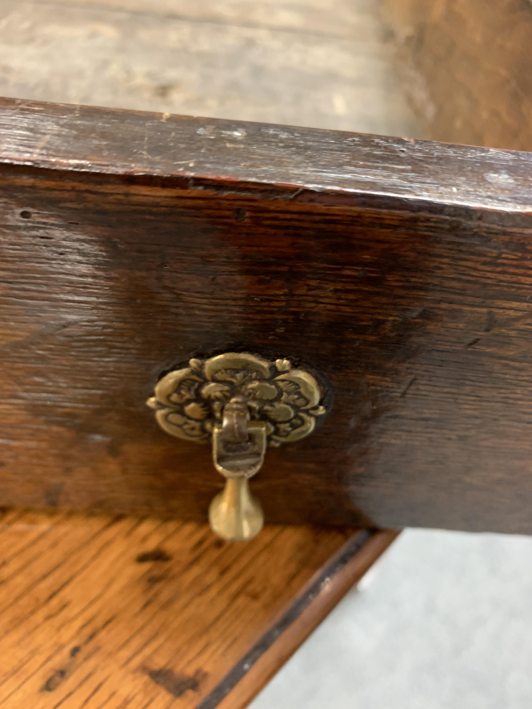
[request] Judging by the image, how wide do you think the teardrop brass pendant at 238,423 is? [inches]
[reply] 1.7 in
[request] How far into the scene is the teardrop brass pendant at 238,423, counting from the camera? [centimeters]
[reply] 17.8 cm
